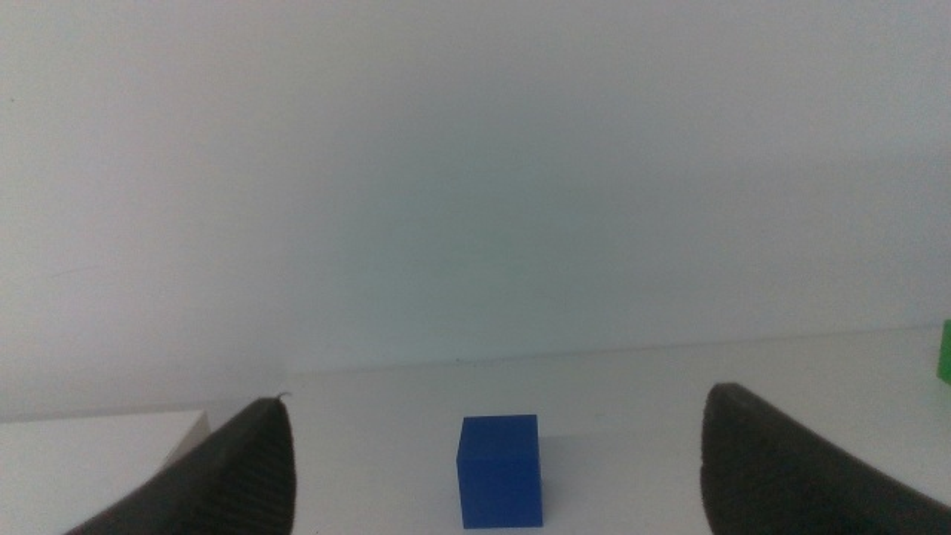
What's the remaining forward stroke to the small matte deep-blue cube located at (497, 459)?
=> 241 millimeters
